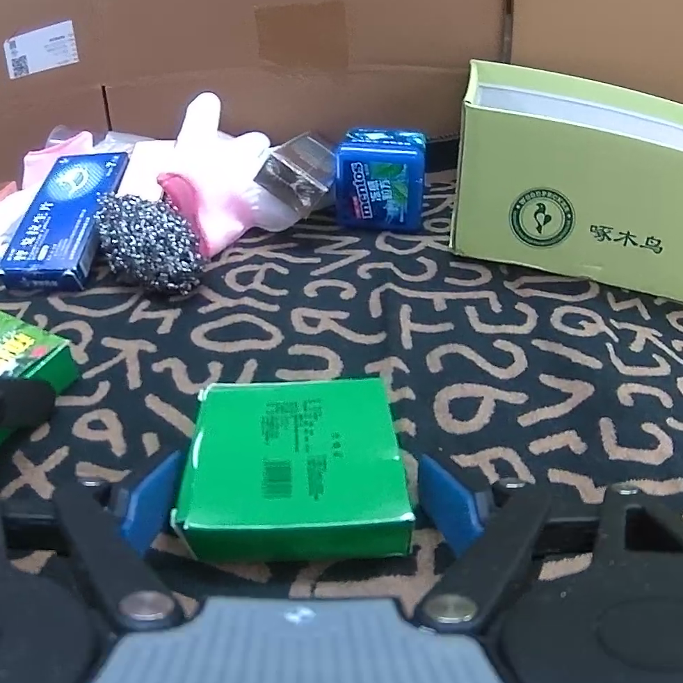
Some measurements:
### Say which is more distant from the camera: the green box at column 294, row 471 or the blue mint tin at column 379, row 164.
the blue mint tin

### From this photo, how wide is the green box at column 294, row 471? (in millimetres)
57 mm

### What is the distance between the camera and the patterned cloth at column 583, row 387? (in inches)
7 in

